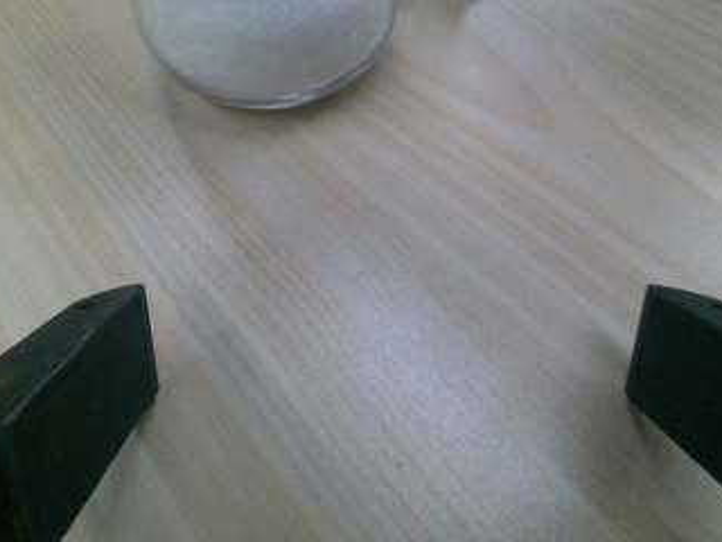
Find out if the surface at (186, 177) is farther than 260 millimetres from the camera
no
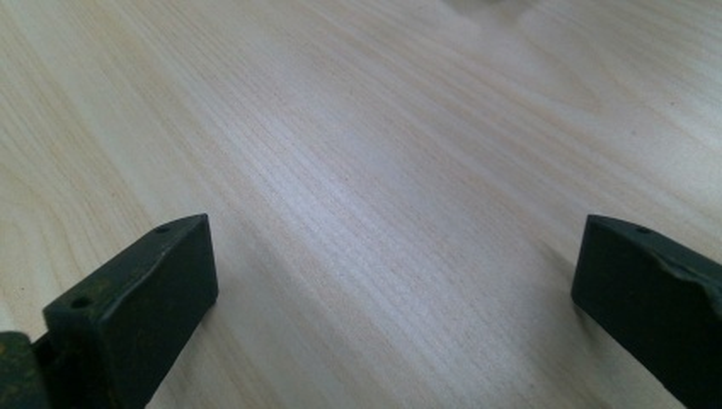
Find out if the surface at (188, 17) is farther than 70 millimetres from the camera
yes
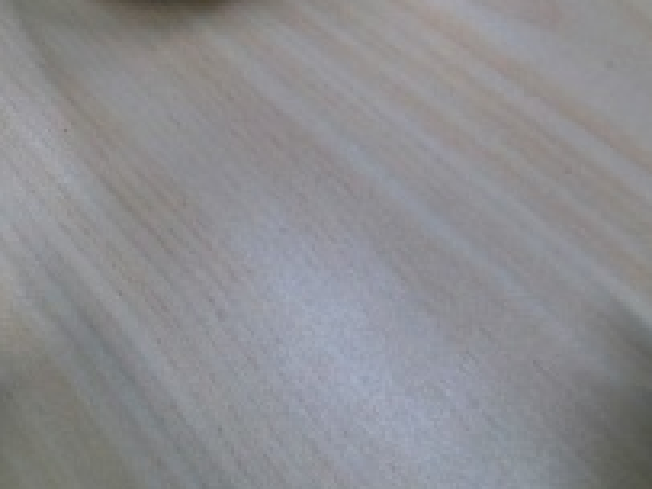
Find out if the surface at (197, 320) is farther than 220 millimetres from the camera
no
